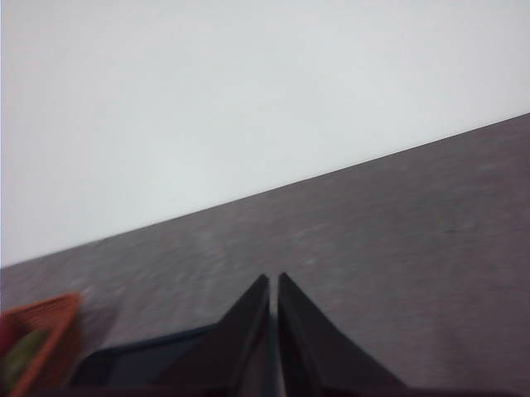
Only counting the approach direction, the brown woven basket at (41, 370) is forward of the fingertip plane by 0.225 meters.
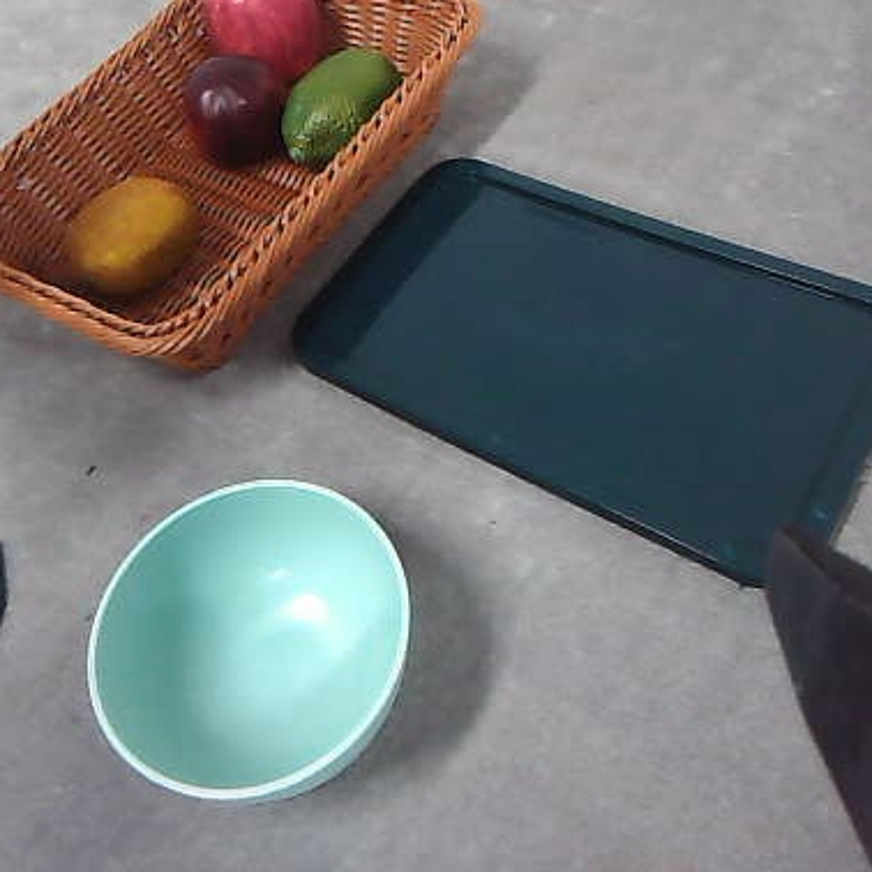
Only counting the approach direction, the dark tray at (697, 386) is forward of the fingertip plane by 0.323 meters.
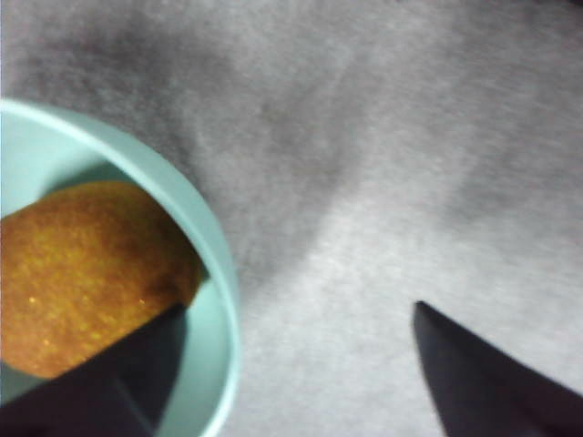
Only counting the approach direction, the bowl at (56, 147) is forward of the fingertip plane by 0.022 meters.
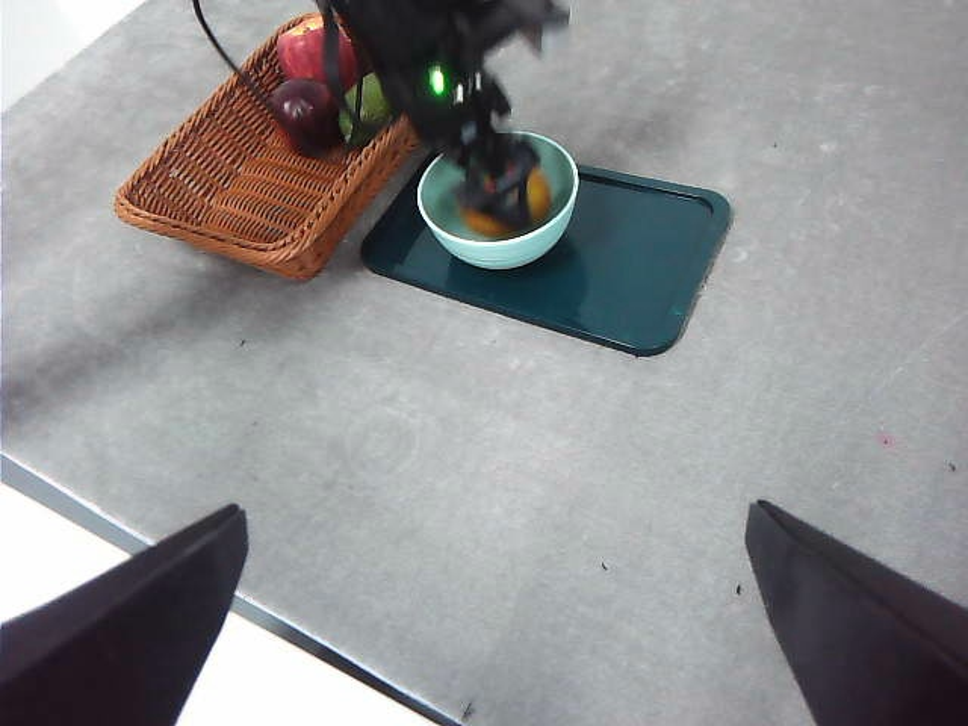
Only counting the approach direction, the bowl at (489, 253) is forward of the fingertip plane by 0.366 meters.
